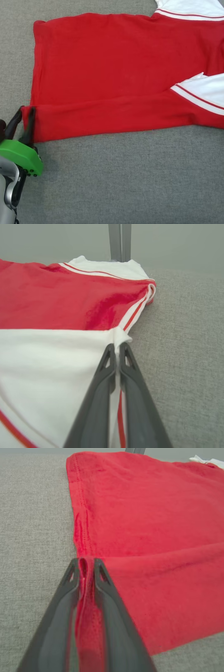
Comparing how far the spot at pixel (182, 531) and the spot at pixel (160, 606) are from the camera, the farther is the spot at pixel (182, 531).
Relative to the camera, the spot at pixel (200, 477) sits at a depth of 256 millimeters.
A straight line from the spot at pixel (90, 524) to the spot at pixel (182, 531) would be 100 millimeters long.
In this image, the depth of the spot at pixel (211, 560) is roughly 164 millimeters.
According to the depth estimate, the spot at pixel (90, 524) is 158 millimeters from the camera.
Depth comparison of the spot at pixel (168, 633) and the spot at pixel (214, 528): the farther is the spot at pixel (214, 528).
